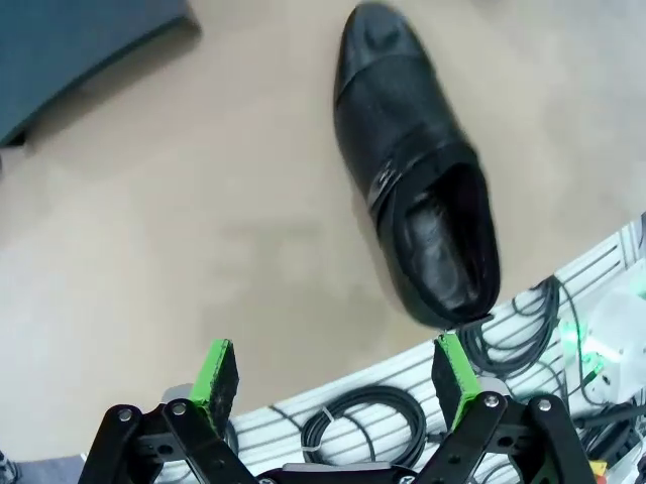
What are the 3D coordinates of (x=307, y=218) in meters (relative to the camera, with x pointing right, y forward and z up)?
(-0.013, 0.306, 0.023)

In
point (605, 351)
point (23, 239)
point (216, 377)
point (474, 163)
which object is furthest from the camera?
point (605, 351)

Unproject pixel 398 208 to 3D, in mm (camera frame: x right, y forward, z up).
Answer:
(48, 225, 24)

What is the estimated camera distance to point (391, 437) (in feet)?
1.567

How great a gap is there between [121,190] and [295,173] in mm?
160

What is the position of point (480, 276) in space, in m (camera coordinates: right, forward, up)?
(0.109, 0.236, -0.021)

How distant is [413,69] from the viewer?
0.252 metres

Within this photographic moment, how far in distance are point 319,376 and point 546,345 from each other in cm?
37.7

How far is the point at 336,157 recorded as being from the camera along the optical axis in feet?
0.992

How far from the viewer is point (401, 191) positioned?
22.4 cm

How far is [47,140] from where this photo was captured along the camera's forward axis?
0.285 m

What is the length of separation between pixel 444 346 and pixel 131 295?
11.13 inches

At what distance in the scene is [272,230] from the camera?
1.001ft

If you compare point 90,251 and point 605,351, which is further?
point 605,351

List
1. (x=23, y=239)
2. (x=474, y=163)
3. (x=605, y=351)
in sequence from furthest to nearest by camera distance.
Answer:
(x=605, y=351) > (x=23, y=239) > (x=474, y=163)

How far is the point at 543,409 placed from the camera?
86 mm

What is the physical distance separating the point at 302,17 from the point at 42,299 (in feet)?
1.252

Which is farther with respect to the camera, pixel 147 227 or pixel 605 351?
pixel 605 351

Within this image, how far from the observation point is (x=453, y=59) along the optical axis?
0.299m

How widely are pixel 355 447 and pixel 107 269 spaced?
409mm

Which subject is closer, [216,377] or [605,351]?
[216,377]

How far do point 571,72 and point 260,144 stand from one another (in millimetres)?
347

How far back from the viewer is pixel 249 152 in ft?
0.979
